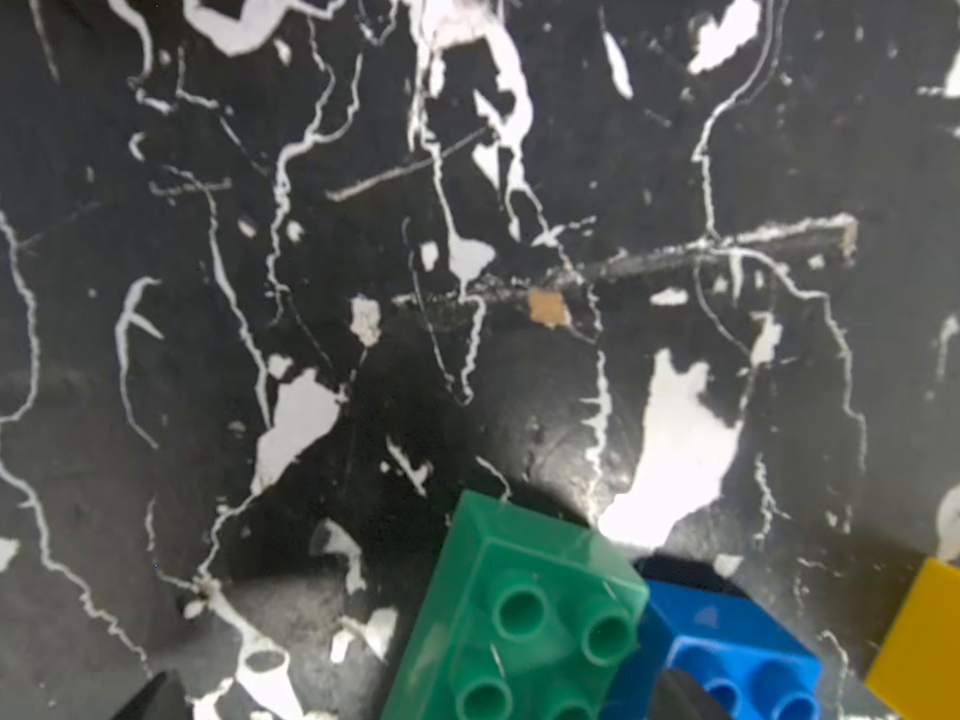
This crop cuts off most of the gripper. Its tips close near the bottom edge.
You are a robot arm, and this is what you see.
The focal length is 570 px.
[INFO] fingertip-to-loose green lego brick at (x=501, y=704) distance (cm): 1.3
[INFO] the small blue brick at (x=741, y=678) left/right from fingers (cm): right: 5.7
